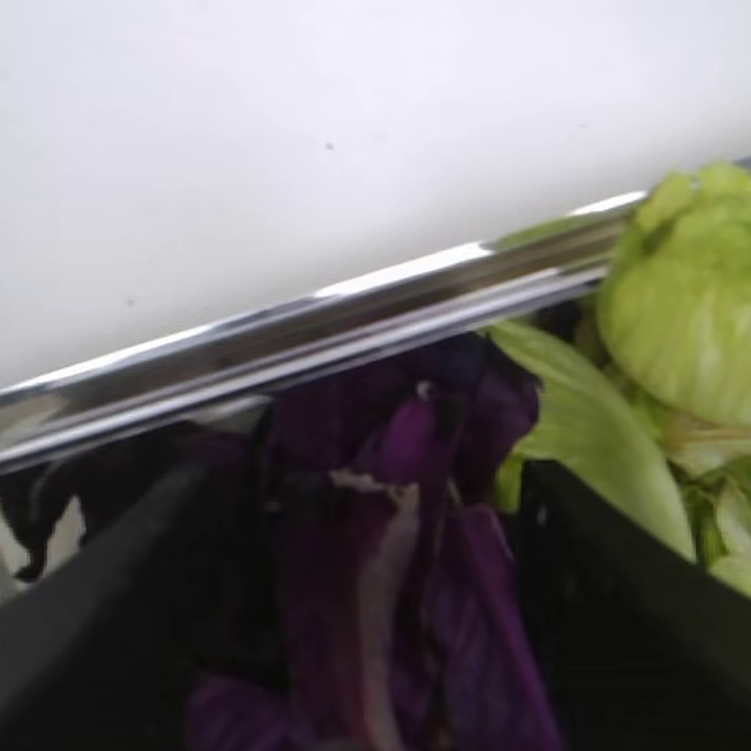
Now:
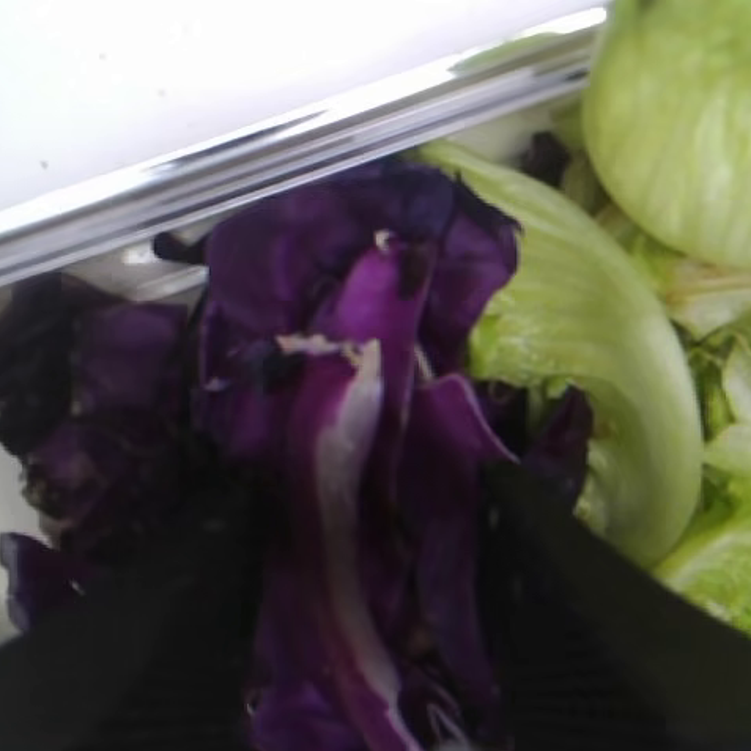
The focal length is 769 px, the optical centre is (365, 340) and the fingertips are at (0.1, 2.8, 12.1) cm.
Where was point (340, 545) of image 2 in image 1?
[375, 663]
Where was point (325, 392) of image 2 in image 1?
[370, 527]
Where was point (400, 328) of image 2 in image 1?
[436, 468]
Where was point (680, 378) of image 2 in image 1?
[677, 516]
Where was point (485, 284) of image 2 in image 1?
[511, 431]
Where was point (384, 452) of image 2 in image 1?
[419, 580]
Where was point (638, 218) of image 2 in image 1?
[641, 382]
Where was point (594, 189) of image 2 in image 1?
[602, 350]
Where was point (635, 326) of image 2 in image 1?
[638, 472]
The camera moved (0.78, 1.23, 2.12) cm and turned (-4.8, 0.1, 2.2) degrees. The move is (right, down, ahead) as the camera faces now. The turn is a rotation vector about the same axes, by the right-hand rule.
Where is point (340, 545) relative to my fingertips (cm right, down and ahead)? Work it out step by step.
Match in image 1: (375, 663)
Lens distortion: small
Corrected for the turn = (375, 663) rotated by (4.8, -0.1, -2.2) degrees = (384, 589)
Parallax in x = 384 - 340 = 44 px
Pixels from centre = 384 - 365 = 19 px
Depth = (focal length * move right - pixels from centre * move ahead) / parallax = (769 * 0.78 - 19 * 2.12) / 44 = (599.82 - 40.28) / 44 = 559.54 / 44 = 12.7 cm
Right of the camera = (x - centre x) * depth / focal length = (340 - 365) * 12.7 / 769 = -0.4 cm
Down from the camera = (y - centre y) * depth / focal length = (545 - 340) * 12.7 / 769 = 3.4 cm
From the fingertips = (right, down, depth) - fingertips = (-0.4, 3.4, 12.7) - (0.1, 2.8, 12.1) = (-0.5, 0.6, 0.6) cm
Would closing now pinch that exact spot? yes
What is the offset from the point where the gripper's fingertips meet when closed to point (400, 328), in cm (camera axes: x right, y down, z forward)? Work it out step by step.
Match in image 1: (436, 468)
Lens distortion: small
Corrected for the turn = (436, 468) rotated by (4.8, -0.1, -2.2) degrees = (438, 400)
Parallax in y = 400 - 328 = 72 px
Pixels from centre = 400 - 340 = 60 px
Depth = (focal length * move down - pixels from centre * move ahead) / parallax = (769 * 1.23 - 60 * 2.12) / 72 = (945.87 - 127.2) / 72 = 818.67 / 72 = 11.4 cm
Right of the camera = (x - centre x) * depth / focal length = (400 - 365) * 11.4 / 769 = 0.5 cm
Down from the camera = (y - centre y) * depth / focal length = (328 - 340) * 11.4 / 769 = -0.2 cm
From the fingertips = (right, down, depth) - fingertips = (0.5, -0.2, 11.4) - (0.1, 2.8, 12.1) = (0.4, -3.0, -0.7) cm
Would closing now pinch that exact spot? no
